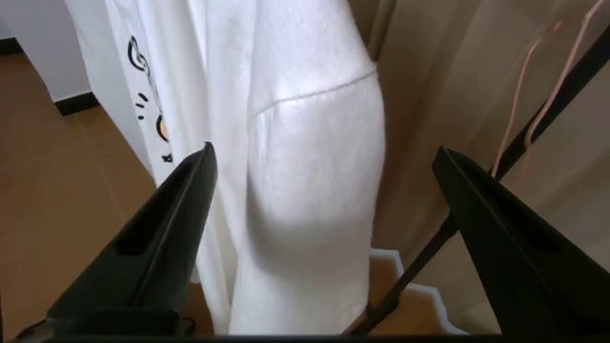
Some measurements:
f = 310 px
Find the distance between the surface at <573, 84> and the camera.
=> It's roughly 323 mm from the lens.
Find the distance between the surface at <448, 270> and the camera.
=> It's roughly 1107 mm from the lens.
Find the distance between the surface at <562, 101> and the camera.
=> It's roughly 337 mm from the lens.
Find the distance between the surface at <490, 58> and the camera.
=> It's roughly 659 mm from the lens.
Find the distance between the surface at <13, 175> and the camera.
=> It's roughly 1398 mm from the lens.
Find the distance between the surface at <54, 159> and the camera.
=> It's roughly 1488 mm from the lens.
